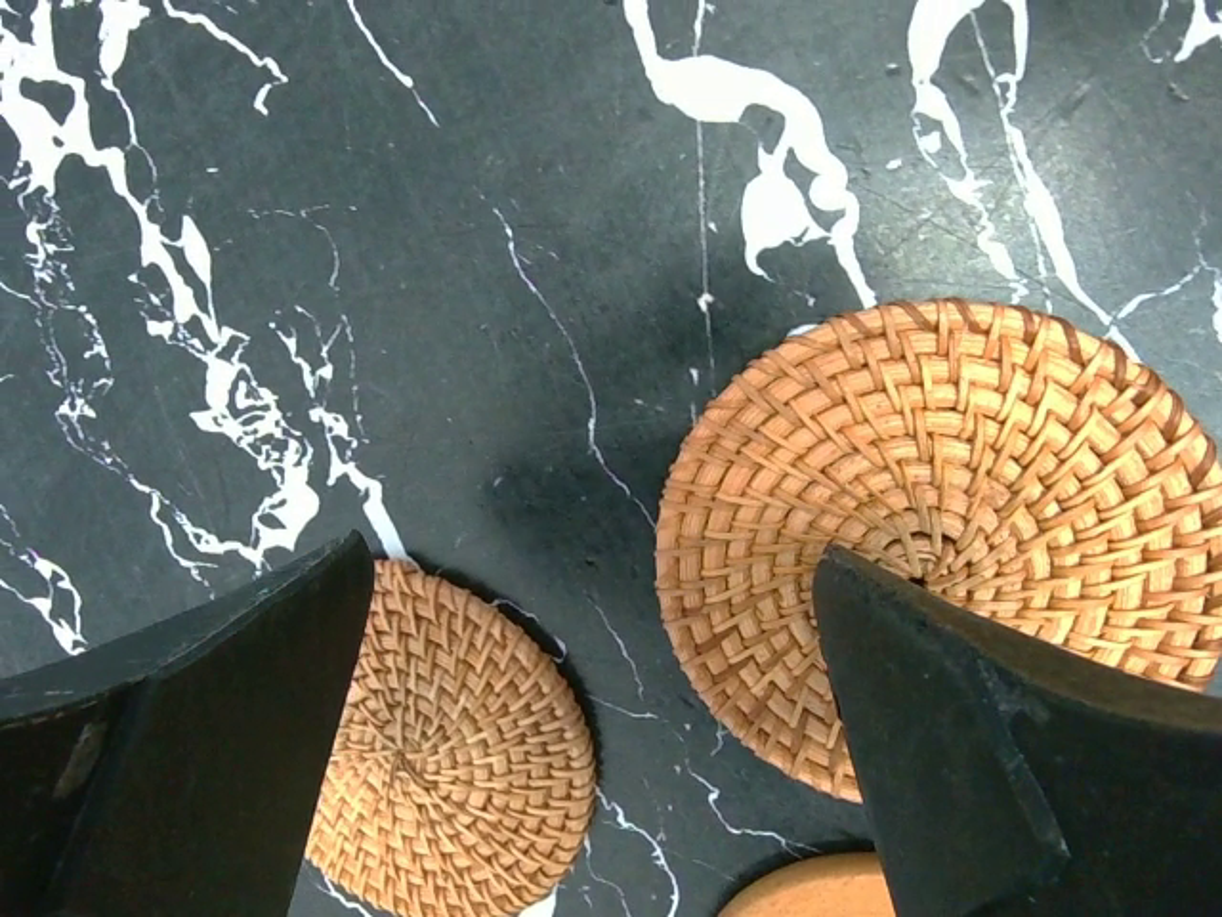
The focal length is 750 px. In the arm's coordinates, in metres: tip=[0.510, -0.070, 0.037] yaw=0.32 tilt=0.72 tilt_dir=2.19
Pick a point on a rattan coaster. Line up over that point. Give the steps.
Rattan coaster: pixel (986, 449)
Spot straight below the gripper: (612, 531)
Error right in the image ≈ 0.074 m
Error up in the image ≈ 0.023 m
Image right, in the arm's axes = (cos(yaw), sin(yaw)) = (cos(0.32), sin(0.32)) = (0.949, 0.315)
Image up, in the arm's axes = (-sin(yaw), cos(yaw)) = (-0.315, 0.949)
Move = error right · image right + error up · image up = 0.074 · (0.949, 0.315) + 0.023 · (-0.315, 0.949) = (0.063, 0.045) m
New position = tip + move = (0.510, -0.070) + (0.063, 0.045) = (0.573, -0.025) m
Length of the move = √(0.063² + 0.045²) = 0.077 m
Lined up already (within 0.02 m)? 0.077 ≥ 0.02, so no
